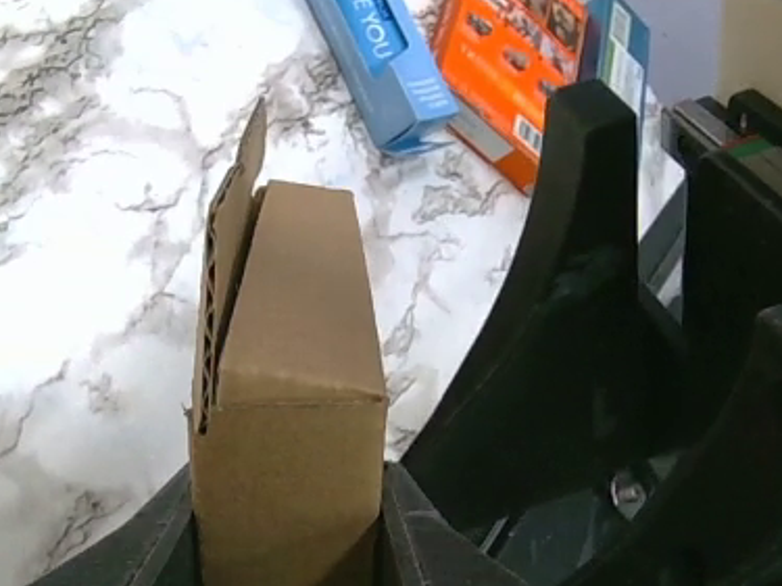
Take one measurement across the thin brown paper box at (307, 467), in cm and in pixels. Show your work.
Real size ≈ 2.6 cm
Opposite edges: (193, 460), (380, 472)
Apparent size = √((380 - 193)² + (472 - 460)²) = 187 px
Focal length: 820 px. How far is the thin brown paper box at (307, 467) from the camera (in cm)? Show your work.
Depth = focal length × real size / apparent size = 820 × 2.6 / 187 = 11.4 cm
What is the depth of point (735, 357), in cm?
14.6
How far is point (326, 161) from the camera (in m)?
0.413
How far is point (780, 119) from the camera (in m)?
0.130
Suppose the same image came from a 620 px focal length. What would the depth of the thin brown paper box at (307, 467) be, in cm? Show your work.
Depth = focal length × real size / apparent size = 620 × 2.6 / 187 = 8.6 cm
